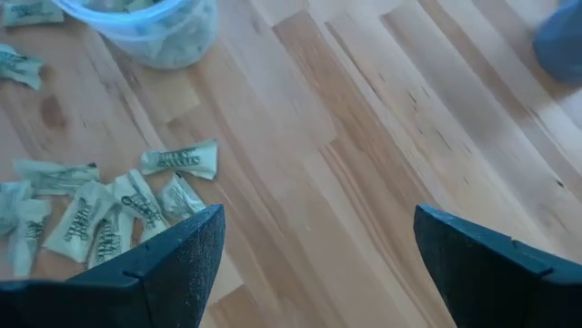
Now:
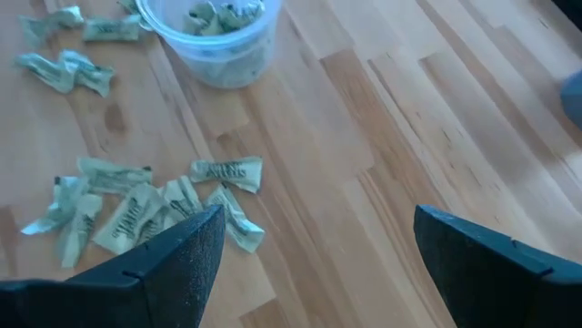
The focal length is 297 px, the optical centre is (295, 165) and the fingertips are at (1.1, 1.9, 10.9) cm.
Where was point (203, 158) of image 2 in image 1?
[153, 147]
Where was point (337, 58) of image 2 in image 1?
[291, 23]
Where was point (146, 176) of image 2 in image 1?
[92, 173]
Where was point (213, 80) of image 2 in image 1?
[153, 61]
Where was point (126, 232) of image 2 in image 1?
[79, 234]
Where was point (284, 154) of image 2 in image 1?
[240, 135]
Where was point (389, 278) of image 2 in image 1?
[358, 252]
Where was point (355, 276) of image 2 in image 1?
[323, 254]
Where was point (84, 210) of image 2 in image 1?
[28, 217]
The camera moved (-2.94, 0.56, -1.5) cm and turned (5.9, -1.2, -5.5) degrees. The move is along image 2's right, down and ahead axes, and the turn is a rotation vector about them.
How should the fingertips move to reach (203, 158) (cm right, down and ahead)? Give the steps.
Same point in image 1: (153, 147)
Lens distortion: small
Corrected for the turn = (153, 147) rotated by (-5.9, 1.2, 5.5) degrees = (162, 165)
Disparity in x = 162 - 203 = -41 px
Pixels from centre = 162 - 295 = -133 px
Depth = (focal length * move right - pixels from centre * move ahead) / disparity = (297 * (-2.94) - (-133) * (-1.5)) / (-41) = (-873.18 - 199.5) / (-41) = -1072.68 / (-41) = 26.2 cm
Right of the camera = (x - centre x) * depth / focal length = (203 - 295) * 26.2 / 297 = -8.1 cm
Down from the camera = (y - centre y) * depth / focal length = (158 - 165) * 26.2 / 297 = -0.6 cm
From the fingertips = (right, down, depth) - fingertips = (-8.1, -0.6, 26.2) - (1.1, 1.9, 10.9) = (-9.2, -2.5, 15.3) cm
Between the fingers? no
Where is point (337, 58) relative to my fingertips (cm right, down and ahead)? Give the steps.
Same point in image 1: (291, 23)
Lens distortion: small
Corrected for the turn = (291, 23) rotated by (-5.9, 1.2, 5.5) degrees = (309, 59)
Disparity in x = 309 - 337 = -28 px
Pixels from centre = 309 - 295 = 14 px
Depth = (focal length * move right - pixels from centre * move ahead) / disparity = (297 * (-2.94) - 14 * (-1.5)) / (-28) = (-873.18 - (-21)) / (-28) = -852.18 / (-28) = 30.4 cm
Right of the camera = (x - centre x) * depth / focal length = (337 - 295) * 30.4 / 297 = 4.3 cm
Down from the camera = (y - centre y) * depth / focal length = (58 - 165) * 30.4 / 297 = -11.0 cm
From the fingertips = (right, down, depth) - fingertips = (4.3, -11.0, 30.4) - (1.1, 1.9, 10.9) = (3.2, -12.9, 19.5) cm
Between the fingers? no
